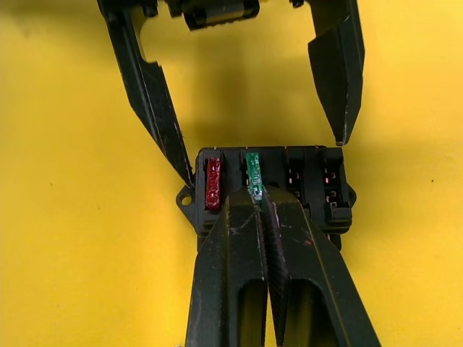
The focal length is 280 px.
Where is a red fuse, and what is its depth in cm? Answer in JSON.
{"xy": [213, 189], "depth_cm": 11.6}
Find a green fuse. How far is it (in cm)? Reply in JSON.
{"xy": [256, 188], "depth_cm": 9.7}
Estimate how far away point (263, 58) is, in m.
0.170
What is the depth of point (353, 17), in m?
0.114
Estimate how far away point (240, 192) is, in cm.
9.1
